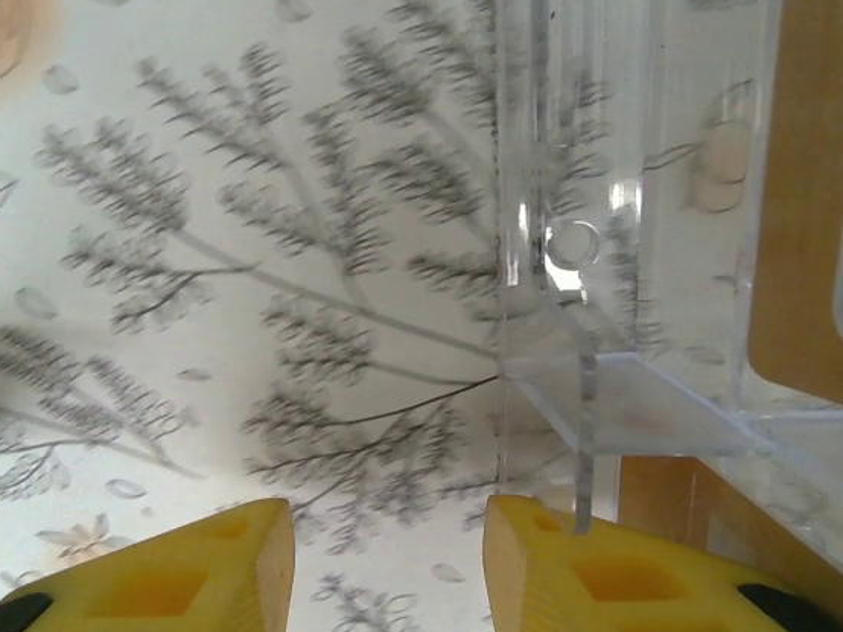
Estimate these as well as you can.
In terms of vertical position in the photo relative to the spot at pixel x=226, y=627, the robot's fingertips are further up.
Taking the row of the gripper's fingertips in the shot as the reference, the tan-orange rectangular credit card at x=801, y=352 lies above it.
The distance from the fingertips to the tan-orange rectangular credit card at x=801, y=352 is 2.6 inches.
